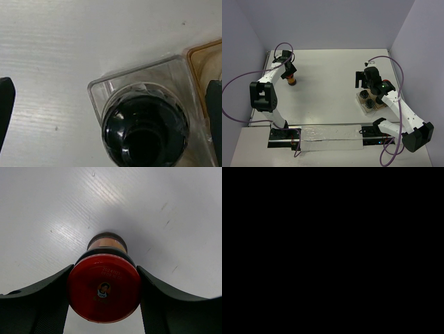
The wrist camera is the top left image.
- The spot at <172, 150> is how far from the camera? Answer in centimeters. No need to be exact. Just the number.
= 22
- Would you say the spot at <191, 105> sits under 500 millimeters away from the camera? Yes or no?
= Yes.
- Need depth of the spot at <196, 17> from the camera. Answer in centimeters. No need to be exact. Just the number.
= 32
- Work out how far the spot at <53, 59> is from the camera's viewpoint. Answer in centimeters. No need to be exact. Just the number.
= 33
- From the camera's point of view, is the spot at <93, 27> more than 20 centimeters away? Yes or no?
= Yes.
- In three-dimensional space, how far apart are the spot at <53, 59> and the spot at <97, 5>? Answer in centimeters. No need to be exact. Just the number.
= 7
